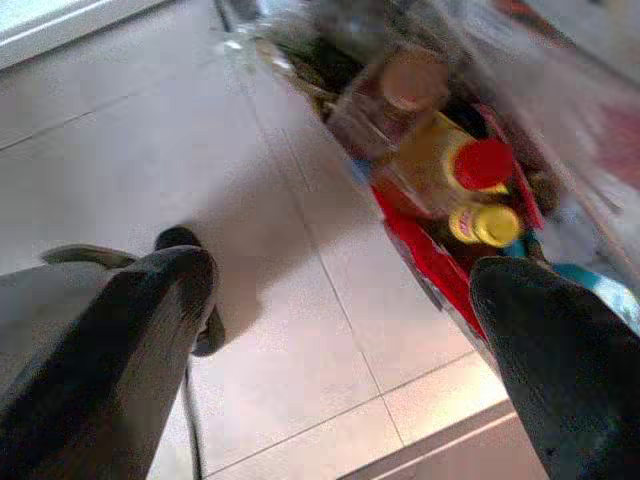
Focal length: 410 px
(1) What's the range from the camera to the surface at (354, 334)? Roughly is fine. Spell it out.
Solution: sixty-six centimetres
(2) Can you tell if the surface at (160, 173) is more than 40 centimetres away from the camera? Yes or no?
Solution: yes
(3) Where along the depth axis is the surface at (514, 388), counting from the camera? Roughly is fine. Spell it out.
Solution: eight centimetres
(4) I'd like the distance from the camera to the surface at (330, 234). Roughly is fine. Spell it out.
Solution: sixty-five centimetres
(5) How far does the camera sit from the surface at (220, 66)? Roughly is fine. Spell it out.
Solution: sixty-one centimetres
(6) Give me the range from the camera to the surface at (207, 19). Roughly is fine. Spell it out.
Solution: sixty centimetres
(7) What's the camera depth reading for the surface at (264, 328)? Roughly is fine. Spell it out.
Solution: sixty-six centimetres
